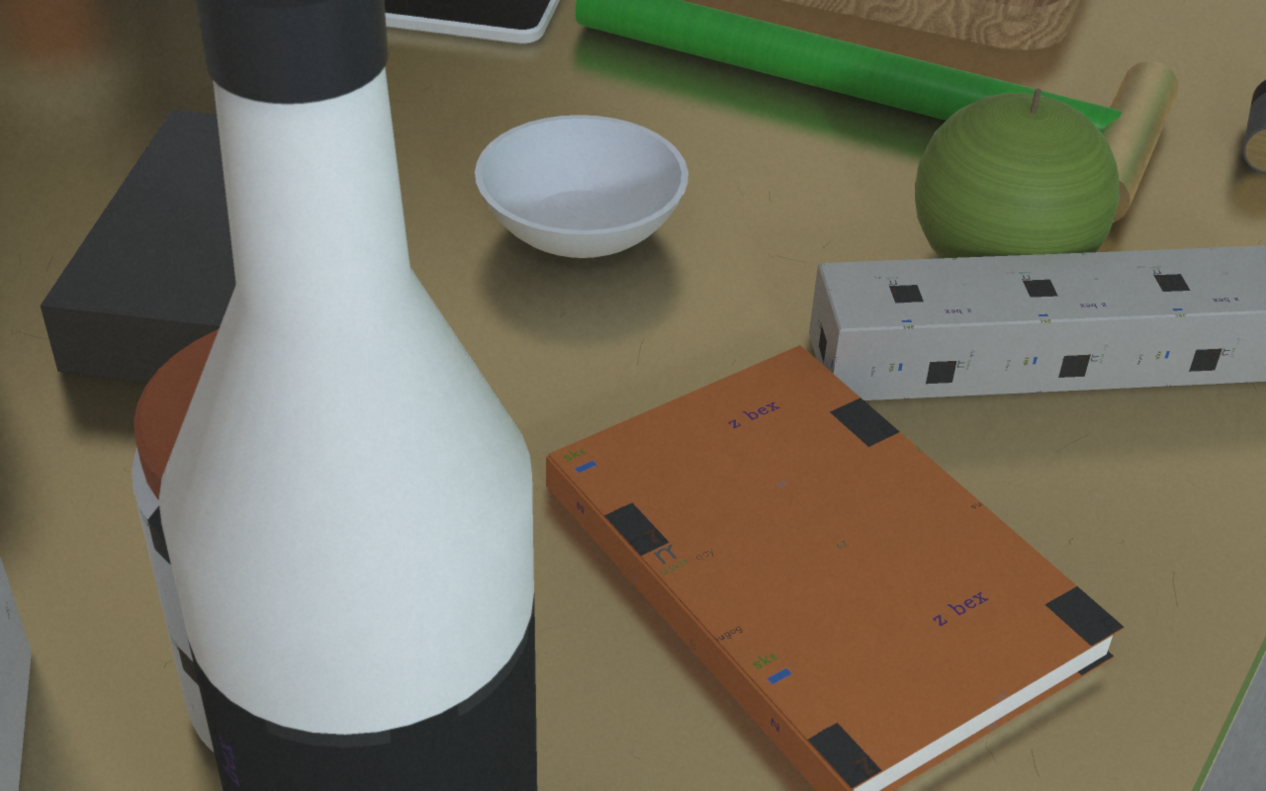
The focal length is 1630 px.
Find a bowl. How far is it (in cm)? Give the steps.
Pixel: (581, 183)
Opposite edges: (478, 186), (685, 186)
Size in the image = 685 - 478 = 207 px
Actual size ~ 8.9 cm
Distance = focal length * actual size / size in the image = 1630 * 8.9 / 207 = 70.1 cm
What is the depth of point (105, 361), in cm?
63.2
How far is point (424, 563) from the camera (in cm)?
31.1
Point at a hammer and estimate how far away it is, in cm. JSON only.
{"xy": [883, 72], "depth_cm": 79.1}
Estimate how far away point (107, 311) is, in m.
0.615
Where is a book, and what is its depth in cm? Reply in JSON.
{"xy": [830, 571], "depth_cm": 55.1}
